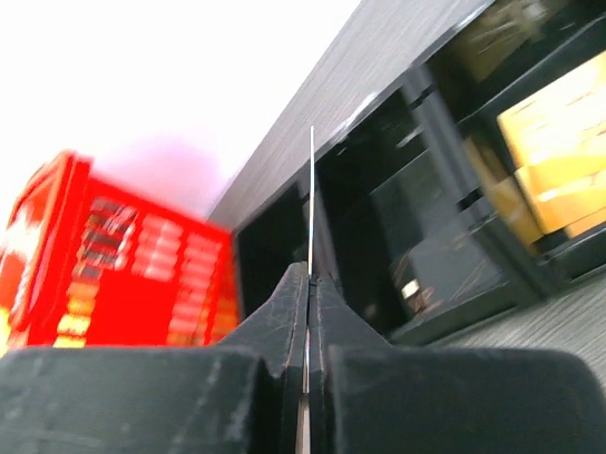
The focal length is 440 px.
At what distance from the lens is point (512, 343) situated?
280mm

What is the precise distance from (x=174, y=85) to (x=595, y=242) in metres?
0.504

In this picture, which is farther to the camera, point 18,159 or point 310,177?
point 18,159

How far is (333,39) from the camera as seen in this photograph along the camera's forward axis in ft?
1.769

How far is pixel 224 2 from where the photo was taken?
1.682 ft

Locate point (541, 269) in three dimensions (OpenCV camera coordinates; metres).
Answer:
(0.132, 0.024, 0.235)

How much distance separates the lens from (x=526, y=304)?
0.818 ft

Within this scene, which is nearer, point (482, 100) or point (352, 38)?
point (482, 100)

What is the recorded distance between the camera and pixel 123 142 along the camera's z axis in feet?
1.967

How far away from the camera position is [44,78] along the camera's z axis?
0.517 meters

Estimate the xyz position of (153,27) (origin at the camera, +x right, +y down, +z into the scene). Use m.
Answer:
(-0.174, -0.233, 0.511)

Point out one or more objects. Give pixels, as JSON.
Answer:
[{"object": "thin card", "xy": [313, 183]}]

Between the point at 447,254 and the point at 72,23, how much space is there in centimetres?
46.8

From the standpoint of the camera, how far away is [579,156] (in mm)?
272

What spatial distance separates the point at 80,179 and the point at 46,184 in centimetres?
8.3

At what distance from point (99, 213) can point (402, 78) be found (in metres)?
0.282

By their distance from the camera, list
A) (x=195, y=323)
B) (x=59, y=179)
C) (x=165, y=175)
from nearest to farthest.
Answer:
1. (x=59, y=179)
2. (x=195, y=323)
3. (x=165, y=175)

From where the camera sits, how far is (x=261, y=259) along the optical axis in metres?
0.441
